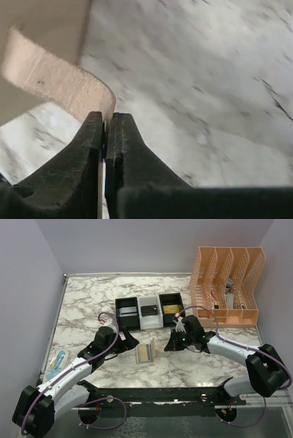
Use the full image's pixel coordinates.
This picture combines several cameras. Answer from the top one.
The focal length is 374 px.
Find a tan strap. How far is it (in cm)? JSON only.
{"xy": [53, 77], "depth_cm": 15.3}
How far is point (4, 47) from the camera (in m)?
0.165
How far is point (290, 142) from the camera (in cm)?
16.6
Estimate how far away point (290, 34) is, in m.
0.154
